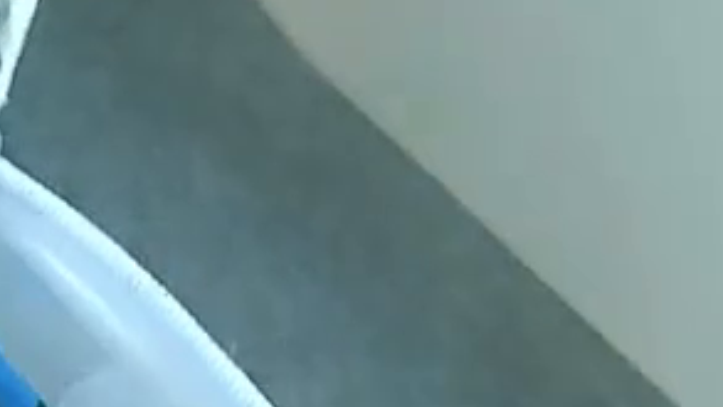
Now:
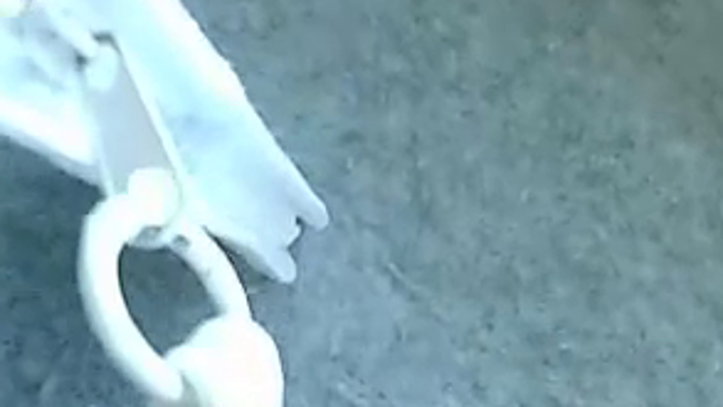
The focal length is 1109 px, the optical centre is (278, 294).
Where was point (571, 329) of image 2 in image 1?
out of view
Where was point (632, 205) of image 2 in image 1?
out of view
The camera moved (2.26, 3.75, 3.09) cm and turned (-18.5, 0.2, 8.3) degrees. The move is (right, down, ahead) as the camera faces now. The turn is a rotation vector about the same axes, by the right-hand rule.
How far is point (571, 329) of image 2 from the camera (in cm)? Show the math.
Match in image 1: out of view, so can't triangulate
Depth ≈ 31.6 cm
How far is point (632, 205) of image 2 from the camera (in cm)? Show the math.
Match in image 1: out of view, so can't triangulate
Depth ≈ 34.5 cm
